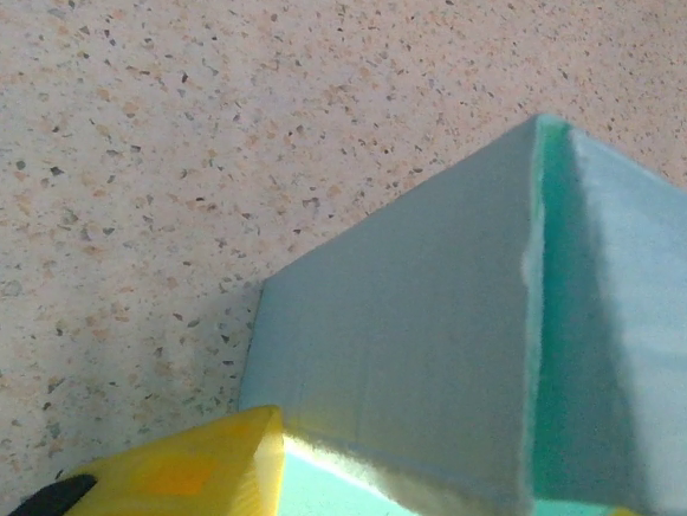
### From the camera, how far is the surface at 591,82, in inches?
The camera is 9.2 inches from the surface at 591,82.

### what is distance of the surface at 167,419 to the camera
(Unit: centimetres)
It's about 11.8 centimetres away.

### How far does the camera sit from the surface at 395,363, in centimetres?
I'd estimate 6.7 centimetres.

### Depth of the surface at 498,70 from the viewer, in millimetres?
The depth is 203 millimetres.

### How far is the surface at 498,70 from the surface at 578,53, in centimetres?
Looks like 6.5 centimetres.

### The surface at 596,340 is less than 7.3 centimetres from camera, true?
yes

